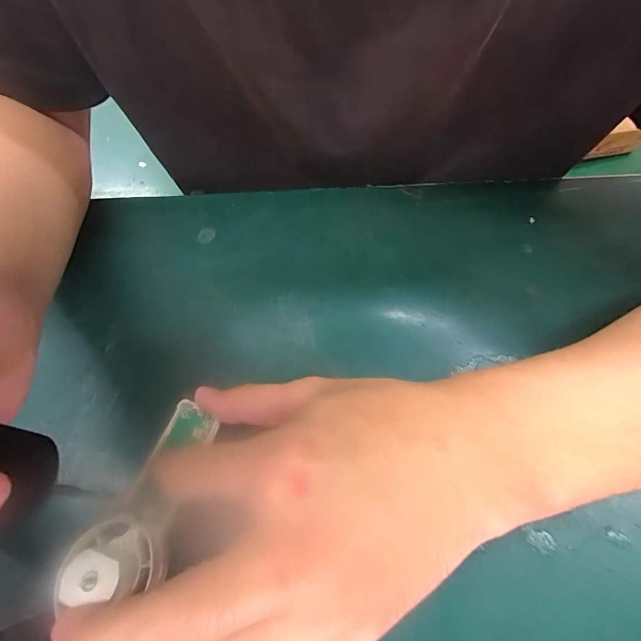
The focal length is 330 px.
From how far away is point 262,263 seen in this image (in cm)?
22.9

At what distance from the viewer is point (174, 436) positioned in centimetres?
17.3

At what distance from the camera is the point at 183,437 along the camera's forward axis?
17.3 centimetres

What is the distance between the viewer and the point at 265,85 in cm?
21.4

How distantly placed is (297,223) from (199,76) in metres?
0.113

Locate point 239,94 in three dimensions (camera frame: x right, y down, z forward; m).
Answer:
(-0.055, -0.155, 0.221)

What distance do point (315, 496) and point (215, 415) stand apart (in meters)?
0.082

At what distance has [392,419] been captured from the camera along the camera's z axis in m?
0.125

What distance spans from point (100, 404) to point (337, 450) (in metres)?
0.156

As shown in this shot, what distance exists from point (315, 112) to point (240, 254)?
10.9cm

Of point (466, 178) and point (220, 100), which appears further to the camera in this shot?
point (466, 178)

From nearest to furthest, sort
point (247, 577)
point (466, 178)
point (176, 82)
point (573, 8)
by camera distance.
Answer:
point (247, 577) → point (573, 8) → point (176, 82) → point (466, 178)

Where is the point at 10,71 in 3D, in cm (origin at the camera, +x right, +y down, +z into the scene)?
(-19.3, -15.5, 20.0)

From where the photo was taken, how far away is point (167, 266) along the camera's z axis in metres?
0.232

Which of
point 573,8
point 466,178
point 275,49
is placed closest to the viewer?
point 573,8

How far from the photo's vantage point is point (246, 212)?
248 millimetres

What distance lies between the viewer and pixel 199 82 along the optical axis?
0.709 ft

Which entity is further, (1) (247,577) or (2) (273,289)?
(2) (273,289)

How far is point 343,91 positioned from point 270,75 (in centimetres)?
4.8

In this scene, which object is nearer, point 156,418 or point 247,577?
point 247,577

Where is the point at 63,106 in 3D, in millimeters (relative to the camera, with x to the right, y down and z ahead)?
(-183, -153, 231)

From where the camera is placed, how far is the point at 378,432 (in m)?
0.119

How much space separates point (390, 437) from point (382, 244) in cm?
14.2
